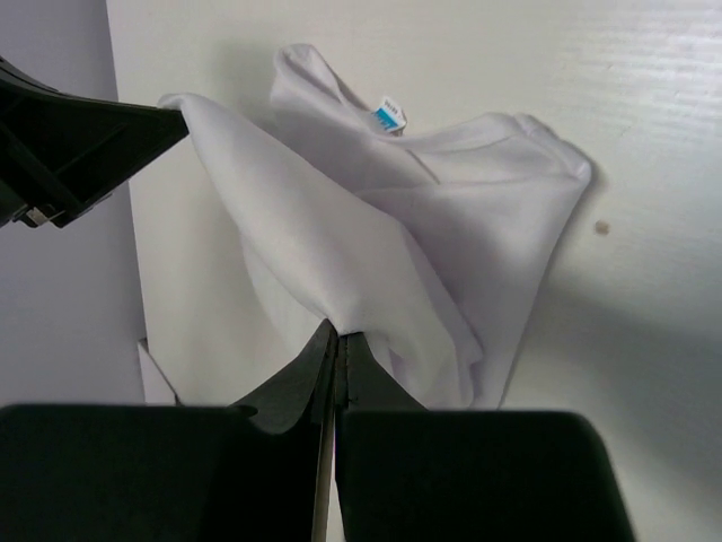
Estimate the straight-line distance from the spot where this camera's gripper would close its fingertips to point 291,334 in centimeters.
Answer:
25.8

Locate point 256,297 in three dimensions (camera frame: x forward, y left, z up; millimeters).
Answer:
(450, 107, -20)

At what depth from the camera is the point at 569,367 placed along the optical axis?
21.3 cm

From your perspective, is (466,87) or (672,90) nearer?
(672,90)

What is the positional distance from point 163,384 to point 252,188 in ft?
2.45

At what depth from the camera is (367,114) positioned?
27.3cm

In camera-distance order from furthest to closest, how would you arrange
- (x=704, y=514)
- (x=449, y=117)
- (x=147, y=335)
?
(x=147, y=335) > (x=449, y=117) > (x=704, y=514)

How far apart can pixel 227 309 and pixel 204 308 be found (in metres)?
0.07

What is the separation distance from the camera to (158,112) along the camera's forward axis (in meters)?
0.26

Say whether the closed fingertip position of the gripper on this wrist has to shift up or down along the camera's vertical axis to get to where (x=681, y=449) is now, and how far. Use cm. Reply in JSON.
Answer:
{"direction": "down", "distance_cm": 5.6}

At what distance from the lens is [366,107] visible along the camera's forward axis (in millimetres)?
277

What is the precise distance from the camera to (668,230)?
0.557 ft

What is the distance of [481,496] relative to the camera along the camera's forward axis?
0.03 meters

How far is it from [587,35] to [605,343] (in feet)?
0.43

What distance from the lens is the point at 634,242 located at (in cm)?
18.0

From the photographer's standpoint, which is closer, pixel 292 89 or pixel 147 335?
pixel 292 89

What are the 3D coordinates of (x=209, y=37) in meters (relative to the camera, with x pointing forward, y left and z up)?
(0.409, 0.142, 0.224)

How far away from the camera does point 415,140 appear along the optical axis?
246 millimetres

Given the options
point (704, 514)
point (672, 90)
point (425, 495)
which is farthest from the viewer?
point (704, 514)

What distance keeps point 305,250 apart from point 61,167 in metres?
0.19

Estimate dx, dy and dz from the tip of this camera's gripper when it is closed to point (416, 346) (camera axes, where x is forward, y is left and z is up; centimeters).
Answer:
(1.8, -2.7, -0.9)

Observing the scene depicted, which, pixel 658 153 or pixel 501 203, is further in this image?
pixel 501 203

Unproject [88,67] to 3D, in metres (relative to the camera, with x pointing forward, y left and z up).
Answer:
(0.658, 0.411, 0.317)

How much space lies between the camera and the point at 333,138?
0.955 feet

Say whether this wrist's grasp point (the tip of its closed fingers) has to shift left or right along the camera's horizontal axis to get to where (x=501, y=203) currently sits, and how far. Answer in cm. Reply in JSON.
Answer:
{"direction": "right", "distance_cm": 7.4}

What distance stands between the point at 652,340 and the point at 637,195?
0.198ft

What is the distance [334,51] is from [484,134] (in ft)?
0.43
